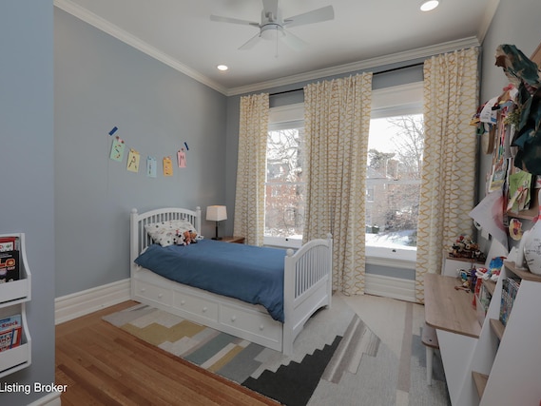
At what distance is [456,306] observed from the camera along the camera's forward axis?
1.74 m

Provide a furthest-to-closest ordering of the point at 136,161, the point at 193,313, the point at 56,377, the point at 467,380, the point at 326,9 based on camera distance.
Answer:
the point at 136,161, the point at 193,313, the point at 326,9, the point at 56,377, the point at 467,380

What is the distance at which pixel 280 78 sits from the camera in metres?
3.95

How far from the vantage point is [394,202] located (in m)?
3.44

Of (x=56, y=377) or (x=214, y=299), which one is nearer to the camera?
(x=56, y=377)

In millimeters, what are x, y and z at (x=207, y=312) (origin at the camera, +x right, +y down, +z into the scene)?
(-582, 1008, 2424)

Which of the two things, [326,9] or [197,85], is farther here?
[197,85]

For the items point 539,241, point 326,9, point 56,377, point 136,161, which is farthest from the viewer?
point 136,161

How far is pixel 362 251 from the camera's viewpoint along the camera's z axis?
3.38 meters

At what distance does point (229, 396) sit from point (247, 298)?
66cm

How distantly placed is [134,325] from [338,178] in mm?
2785

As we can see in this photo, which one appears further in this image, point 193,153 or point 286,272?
point 193,153

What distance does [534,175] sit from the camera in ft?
4.32

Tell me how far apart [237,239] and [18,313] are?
2.81m

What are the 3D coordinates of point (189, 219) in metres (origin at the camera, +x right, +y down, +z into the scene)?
(-1.17, 0.23, 3.78)

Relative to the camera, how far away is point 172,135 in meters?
3.49

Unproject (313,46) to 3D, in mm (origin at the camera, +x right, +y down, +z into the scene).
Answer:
(491, -1818, 3075)

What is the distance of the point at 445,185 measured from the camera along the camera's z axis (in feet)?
9.63

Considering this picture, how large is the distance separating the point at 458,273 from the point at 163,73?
3877 millimetres

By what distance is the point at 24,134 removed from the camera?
4.25ft

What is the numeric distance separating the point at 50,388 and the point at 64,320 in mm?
1275

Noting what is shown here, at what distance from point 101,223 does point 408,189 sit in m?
3.59

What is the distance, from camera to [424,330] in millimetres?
1856
